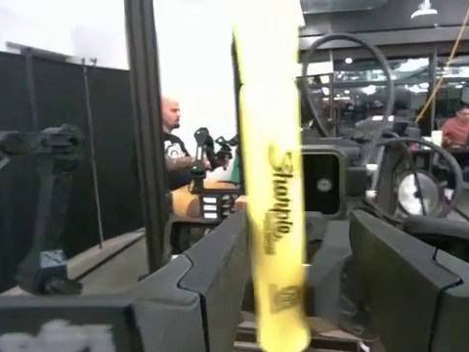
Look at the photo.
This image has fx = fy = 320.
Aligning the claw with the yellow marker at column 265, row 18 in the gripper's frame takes 0.5in left and 2.5in up.
